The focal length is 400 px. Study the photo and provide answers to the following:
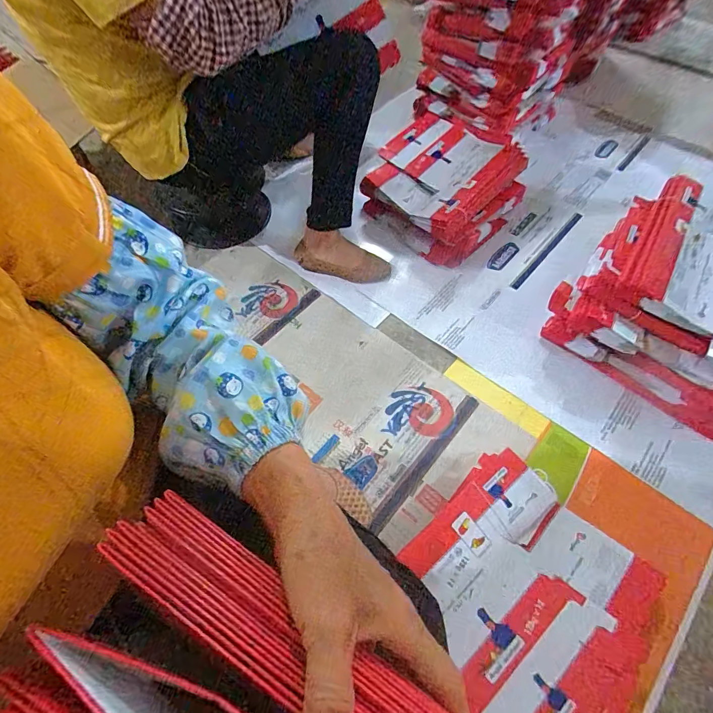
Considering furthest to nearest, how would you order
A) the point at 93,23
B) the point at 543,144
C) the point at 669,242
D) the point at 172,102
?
1. the point at 543,144
2. the point at 669,242
3. the point at 172,102
4. the point at 93,23

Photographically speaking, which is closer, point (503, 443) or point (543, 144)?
point (503, 443)

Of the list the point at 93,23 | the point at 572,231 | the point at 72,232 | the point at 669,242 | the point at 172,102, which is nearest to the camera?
the point at 72,232

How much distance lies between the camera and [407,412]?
783 millimetres

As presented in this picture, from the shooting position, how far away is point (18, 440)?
210 millimetres

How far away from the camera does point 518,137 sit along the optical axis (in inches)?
48.07

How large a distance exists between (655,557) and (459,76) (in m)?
1.18

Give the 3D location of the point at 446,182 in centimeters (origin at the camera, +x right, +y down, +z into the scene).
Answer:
(22.4, -43.4, 99.7)

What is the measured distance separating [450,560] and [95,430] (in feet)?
1.79

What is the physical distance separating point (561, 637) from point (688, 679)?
0.18 metres

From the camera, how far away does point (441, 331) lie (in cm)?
86.8

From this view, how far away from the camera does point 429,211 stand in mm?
915

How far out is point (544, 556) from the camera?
0.62 metres

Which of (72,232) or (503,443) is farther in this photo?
(503,443)

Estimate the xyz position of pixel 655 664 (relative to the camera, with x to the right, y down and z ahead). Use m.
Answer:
(0.397, 0.410, 0.533)

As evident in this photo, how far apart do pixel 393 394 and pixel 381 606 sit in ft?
1.95

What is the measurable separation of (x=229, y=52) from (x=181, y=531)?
64.6cm

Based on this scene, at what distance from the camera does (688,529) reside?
2.099 ft

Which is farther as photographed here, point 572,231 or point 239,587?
point 572,231

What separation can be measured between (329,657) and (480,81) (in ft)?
4.22

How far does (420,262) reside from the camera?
98.0 centimetres

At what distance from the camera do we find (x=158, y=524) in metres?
0.25

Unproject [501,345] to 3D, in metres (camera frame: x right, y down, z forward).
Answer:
(0.308, -0.024, 0.848)
